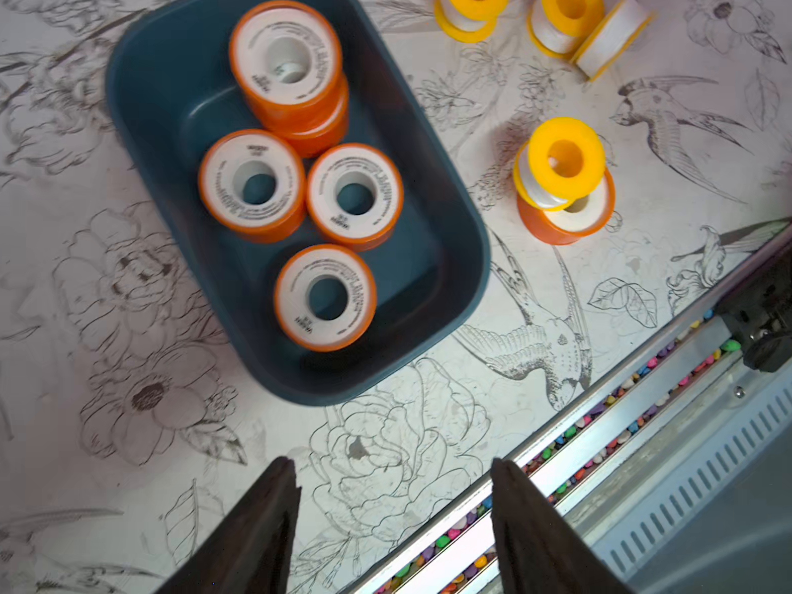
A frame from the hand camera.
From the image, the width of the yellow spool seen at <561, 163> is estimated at 0.056 metres.
